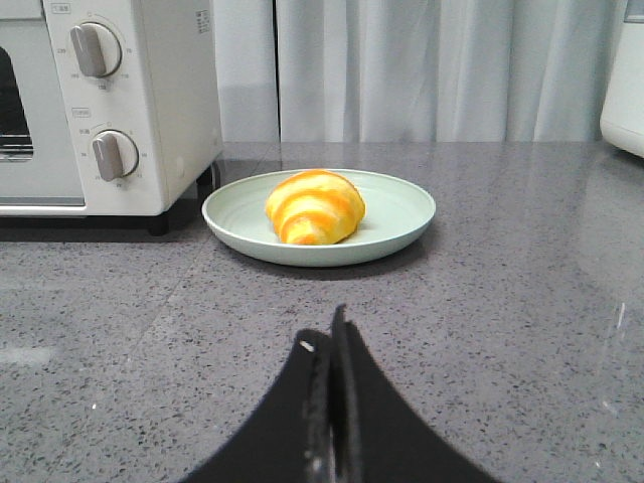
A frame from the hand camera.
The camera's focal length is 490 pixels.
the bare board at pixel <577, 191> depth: no bare board in this image
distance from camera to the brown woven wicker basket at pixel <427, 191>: no brown woven wicker basket in this image
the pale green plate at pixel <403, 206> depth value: 0.459 m
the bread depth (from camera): 0.380 m
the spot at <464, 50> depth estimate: 0.691 m
